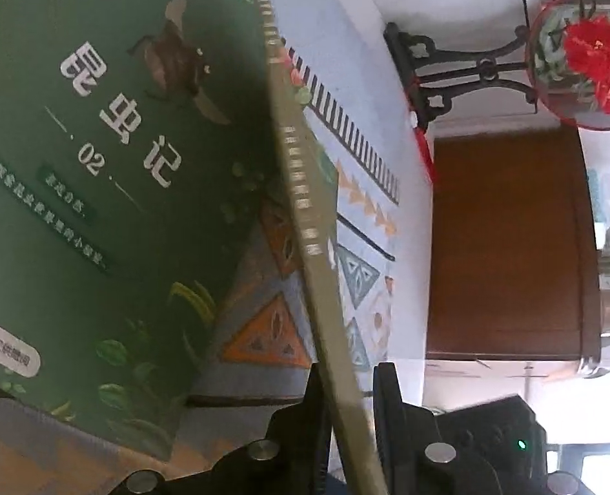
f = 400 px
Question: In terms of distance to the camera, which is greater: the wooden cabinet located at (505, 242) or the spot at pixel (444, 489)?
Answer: the wooden cabinet located at (505, 242)

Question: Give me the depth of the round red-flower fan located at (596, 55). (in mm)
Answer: roughly 330 mm

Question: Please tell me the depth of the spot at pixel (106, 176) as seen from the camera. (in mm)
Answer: roughly 126 mm

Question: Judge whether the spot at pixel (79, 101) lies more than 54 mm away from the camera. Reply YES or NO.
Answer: YES

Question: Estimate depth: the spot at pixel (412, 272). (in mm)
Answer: roughly 446 mm

